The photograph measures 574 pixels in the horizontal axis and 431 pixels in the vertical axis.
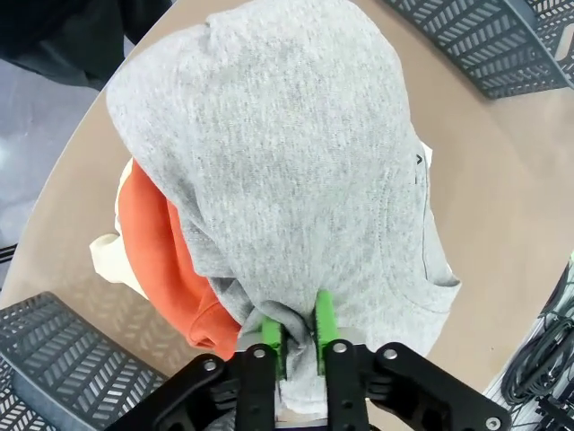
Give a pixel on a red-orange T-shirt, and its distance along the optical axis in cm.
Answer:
[166, 260], 18.1 cm

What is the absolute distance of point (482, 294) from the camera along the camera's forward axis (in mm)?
327

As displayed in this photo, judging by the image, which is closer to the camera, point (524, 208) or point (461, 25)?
point (461, 25)

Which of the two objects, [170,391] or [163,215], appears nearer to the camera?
[170,391]

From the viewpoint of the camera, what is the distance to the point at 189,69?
10.9cm

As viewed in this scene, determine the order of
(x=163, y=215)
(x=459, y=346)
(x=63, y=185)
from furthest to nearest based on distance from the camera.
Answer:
(x=459, y=346)
(x=63, y=185)
(x=163, y=215)

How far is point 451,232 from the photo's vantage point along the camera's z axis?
313 millimetres

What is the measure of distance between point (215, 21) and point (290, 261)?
0.324 ft

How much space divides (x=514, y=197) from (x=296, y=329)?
33.6cm

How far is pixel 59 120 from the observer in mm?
1051

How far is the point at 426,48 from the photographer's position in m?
0.289

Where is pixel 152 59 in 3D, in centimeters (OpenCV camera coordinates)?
(-5.4, -6.4, 11.5)

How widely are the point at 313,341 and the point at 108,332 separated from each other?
0.264 m

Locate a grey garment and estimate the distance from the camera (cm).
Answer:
(296, 153), 11.8 cm

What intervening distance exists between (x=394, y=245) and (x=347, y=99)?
0.078 m

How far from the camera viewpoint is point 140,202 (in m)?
0.179

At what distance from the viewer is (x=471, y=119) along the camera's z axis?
302 mm

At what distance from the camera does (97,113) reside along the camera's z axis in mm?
269

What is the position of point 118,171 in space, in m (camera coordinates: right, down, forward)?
(-0.157, -0.042, 0.277)
